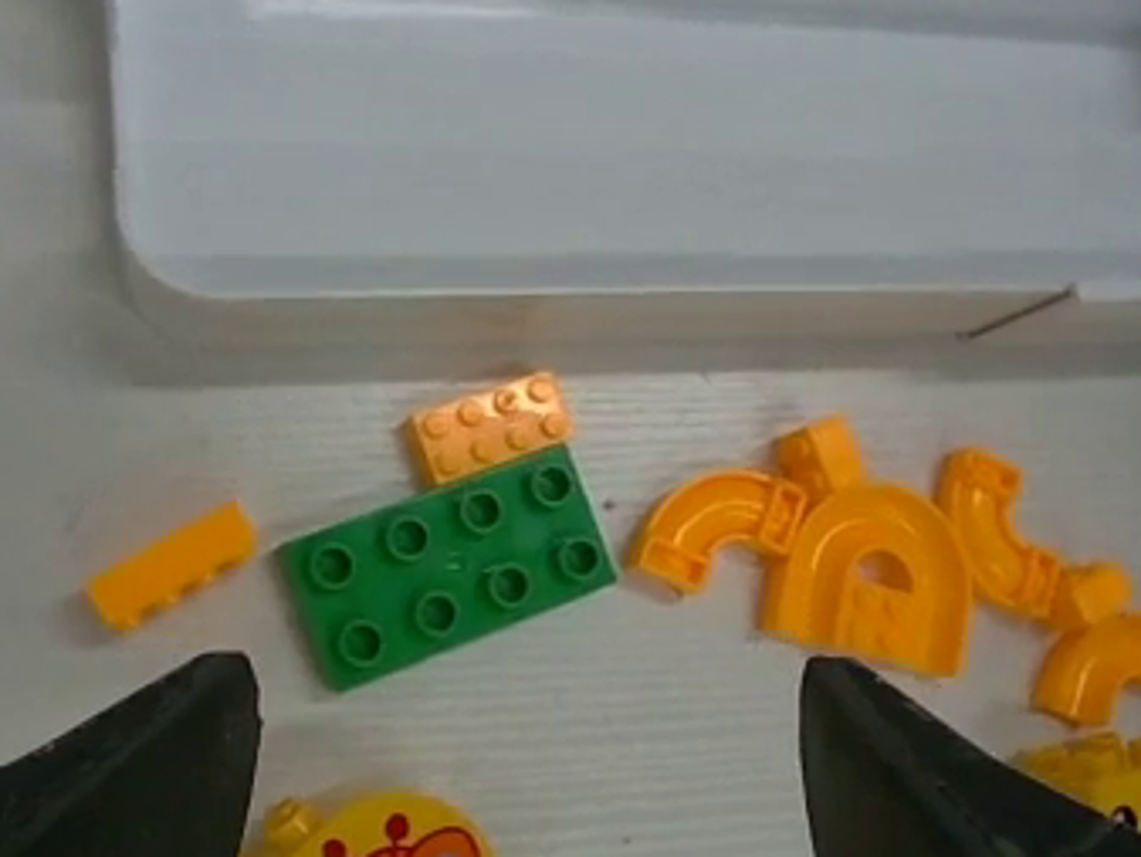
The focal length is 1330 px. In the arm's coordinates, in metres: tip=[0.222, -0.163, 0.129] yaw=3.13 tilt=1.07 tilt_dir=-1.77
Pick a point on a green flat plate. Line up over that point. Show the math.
Green flat plate: pixel (445, 560)
Spot straight below the gripper: (375, 710)
Error right in the image ≈ 0.013 m
Error up in the image ≈ 0.030 m
Image right, in the arm's axes = (cos(yaw), sin(yaw)) = (cos(3.13), sin(3.13)) = (-1.000, 0.012)
Image up, in the arm's axes = (-sin(yaw), cos(yaw)) = (-0.012, -1.000)
Move = error right × image right + error up × image up = 0.013 × (-1.000, 0.012) + 0.030 × (-0.012, -1.000) = (-0.013, -0.030) m
Target = tip + move = (0.222, -0.163) + (-0.013, -0.030) = (0.209, -0.193) m
Length of the move = √((-0.013)² + (-0.030)²) = 0.033 m
Lined up before moving (within 0.02 m)? 0.033 ≥ 0.02, so no
